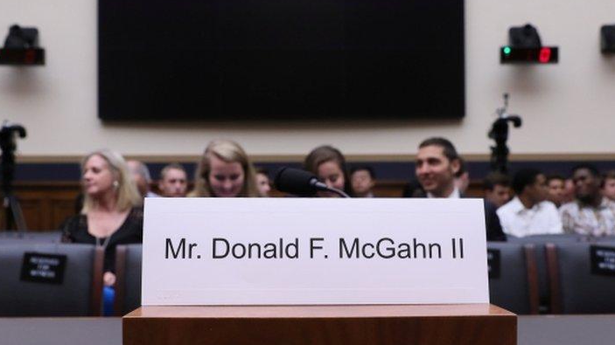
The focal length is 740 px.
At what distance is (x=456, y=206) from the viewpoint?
880mm

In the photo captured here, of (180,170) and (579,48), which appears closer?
(180,170)

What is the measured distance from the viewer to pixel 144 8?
686cm

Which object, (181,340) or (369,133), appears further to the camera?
(369,133)

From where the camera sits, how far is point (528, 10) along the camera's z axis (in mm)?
7263

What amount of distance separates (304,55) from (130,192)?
13.1 feet

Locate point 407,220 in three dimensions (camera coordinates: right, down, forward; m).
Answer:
(0.12, 0.06, 0.86)

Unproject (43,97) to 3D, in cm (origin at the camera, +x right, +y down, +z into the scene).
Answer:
(-253, -72, 701)

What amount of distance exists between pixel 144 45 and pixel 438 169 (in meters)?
4.35

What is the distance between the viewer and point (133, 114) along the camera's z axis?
6.87m

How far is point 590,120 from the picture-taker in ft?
23.8

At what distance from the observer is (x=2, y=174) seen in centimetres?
629

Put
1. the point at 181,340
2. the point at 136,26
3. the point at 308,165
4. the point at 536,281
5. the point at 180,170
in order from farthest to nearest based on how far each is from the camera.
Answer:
the point at 136,26, the point at 180,170, the point at 308,165, the point at 536,281, the point at 181,340

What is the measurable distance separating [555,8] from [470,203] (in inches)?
274

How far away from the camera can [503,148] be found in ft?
20.1

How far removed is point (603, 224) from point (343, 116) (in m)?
2.62

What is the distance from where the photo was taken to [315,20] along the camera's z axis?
6.95 m

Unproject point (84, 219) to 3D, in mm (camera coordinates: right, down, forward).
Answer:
(-943, 200, 3089)

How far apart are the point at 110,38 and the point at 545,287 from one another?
5.40 meters

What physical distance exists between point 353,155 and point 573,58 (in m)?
2.34

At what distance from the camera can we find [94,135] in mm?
6984

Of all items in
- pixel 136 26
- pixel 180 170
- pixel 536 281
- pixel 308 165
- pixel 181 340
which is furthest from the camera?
pixel 136 26

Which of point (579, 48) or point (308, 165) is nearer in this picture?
point (308, 165)
